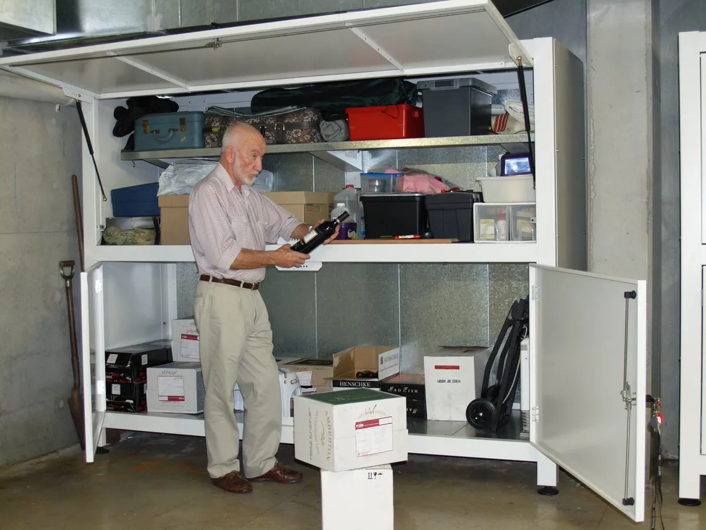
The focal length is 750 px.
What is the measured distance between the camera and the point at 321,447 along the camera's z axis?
10.9 ft

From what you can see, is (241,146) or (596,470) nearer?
(596,470)

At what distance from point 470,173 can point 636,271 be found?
1.28 metres

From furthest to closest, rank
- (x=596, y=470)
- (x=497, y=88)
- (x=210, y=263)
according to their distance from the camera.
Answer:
(x=497, y=88), (x=210, y=263), (x=596, y=470)

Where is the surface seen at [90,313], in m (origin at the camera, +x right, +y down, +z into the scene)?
(-1.52, 0.28, 4.38)

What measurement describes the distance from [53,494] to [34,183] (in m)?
1.88

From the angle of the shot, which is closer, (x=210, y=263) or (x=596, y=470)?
(x=596, y=470)

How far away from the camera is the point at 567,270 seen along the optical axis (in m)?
3.35

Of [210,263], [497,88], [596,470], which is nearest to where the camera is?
[596,470]

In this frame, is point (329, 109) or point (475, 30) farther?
point (329, 109)

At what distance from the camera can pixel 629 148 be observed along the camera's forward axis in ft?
12.6

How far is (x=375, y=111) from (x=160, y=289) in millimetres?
2167

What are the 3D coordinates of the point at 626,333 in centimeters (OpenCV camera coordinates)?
(101, 26, 280)

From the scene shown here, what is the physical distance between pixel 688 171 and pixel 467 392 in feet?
5.42

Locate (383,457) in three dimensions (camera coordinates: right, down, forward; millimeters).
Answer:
(137, 850, 3340)

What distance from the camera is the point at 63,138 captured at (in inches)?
192

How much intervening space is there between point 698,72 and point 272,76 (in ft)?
7.31

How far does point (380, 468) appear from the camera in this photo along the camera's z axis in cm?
327

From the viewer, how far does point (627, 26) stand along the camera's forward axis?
3855mm

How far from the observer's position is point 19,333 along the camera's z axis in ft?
15.0

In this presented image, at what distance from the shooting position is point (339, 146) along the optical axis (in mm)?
4344

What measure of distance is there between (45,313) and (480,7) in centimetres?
327

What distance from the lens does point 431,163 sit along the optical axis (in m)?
4.81
